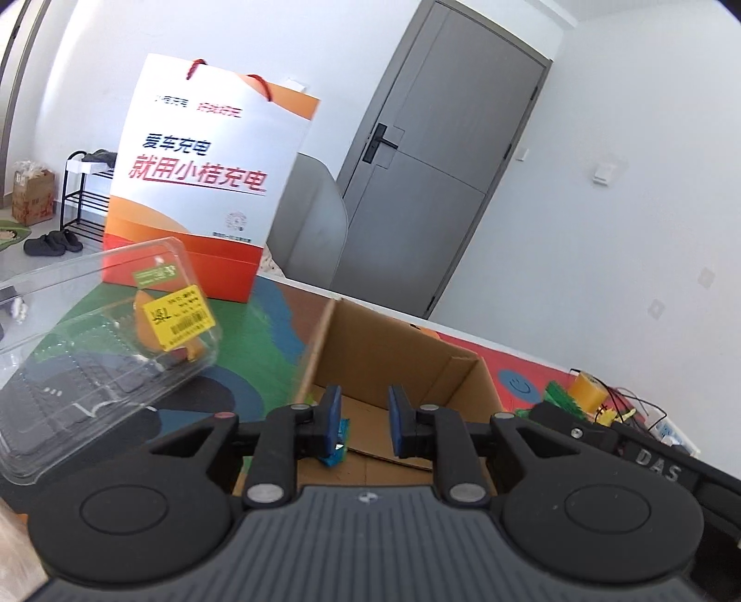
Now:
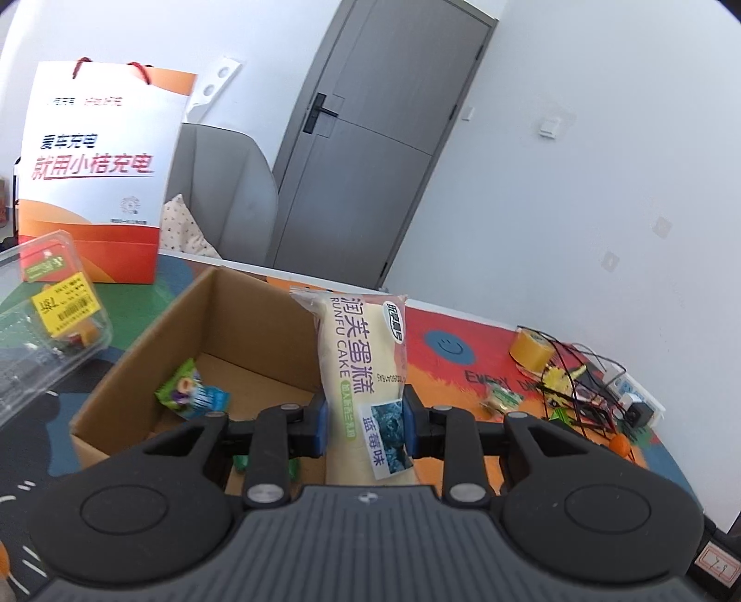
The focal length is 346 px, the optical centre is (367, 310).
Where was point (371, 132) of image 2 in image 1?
[428, 167]
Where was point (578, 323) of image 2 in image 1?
[623, 368]
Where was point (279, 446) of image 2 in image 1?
on the gripper
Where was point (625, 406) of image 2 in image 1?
[665, 448]
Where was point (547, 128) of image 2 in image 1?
[601, 175]
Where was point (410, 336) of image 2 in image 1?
[488, 375]
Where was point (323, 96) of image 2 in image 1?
[384, 127]
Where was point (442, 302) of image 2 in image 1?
[489, 340]
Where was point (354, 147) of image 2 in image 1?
[412, 181]
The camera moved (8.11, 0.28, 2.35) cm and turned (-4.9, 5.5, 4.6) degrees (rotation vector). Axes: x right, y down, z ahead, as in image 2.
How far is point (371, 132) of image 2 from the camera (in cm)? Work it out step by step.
Same point in image 1: (428, 167)
Lens distortion: too large to triangulate
Estimated depth ≈ 173.4 cm
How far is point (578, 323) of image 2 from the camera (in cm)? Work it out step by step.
Same point in image 1: (623, 368)
Lens distortion: too large to triangulate
Estimated depth ≈ 89.8 cm
